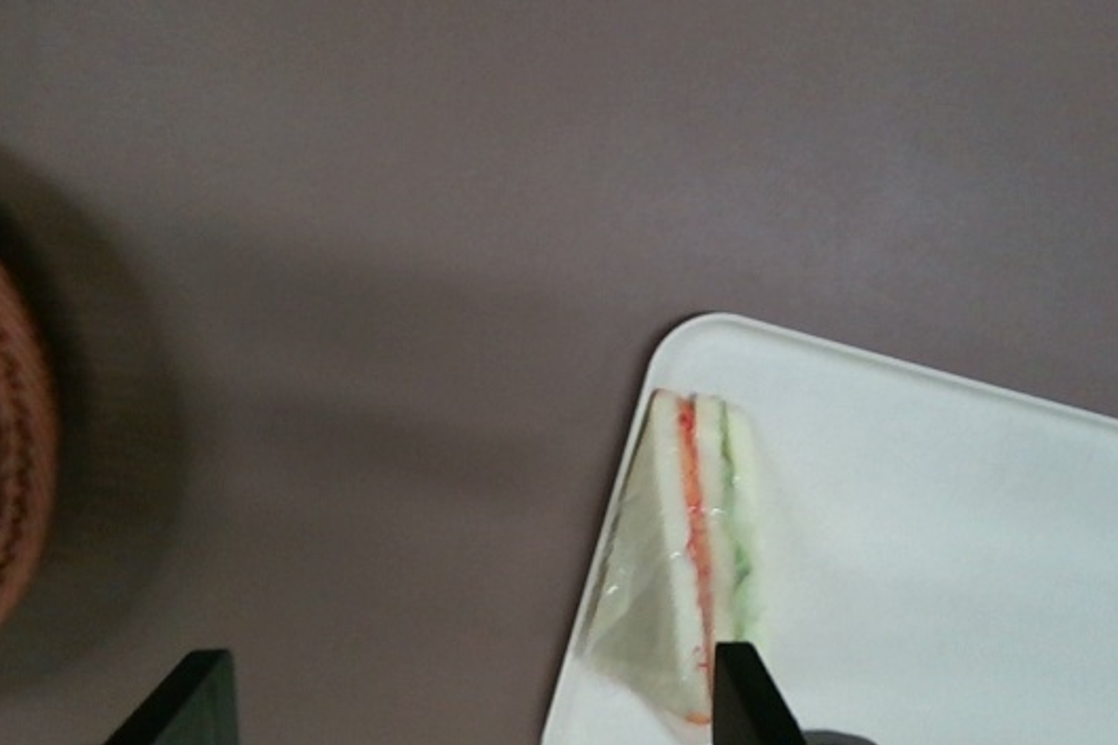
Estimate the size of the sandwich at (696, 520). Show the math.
Actual size ≈ 15.9 cm
Edge pixels: (655, 706), (723, 401)
Size in the image = sqrt((723 - 655)^2 + (706 - 401)^2) = 312 px
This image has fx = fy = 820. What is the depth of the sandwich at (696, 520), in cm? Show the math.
Distance = focal length * actual size / size in the image = 820 * 15.9 / 312 = 41.8 cm
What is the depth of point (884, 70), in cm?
37.6
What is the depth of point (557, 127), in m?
0.38
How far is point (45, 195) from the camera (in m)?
0.38
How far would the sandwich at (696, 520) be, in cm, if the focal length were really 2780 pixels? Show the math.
Distance = focal length * actual size / size in the image = 2780 * 15.9 / 312 = 141.7 cm
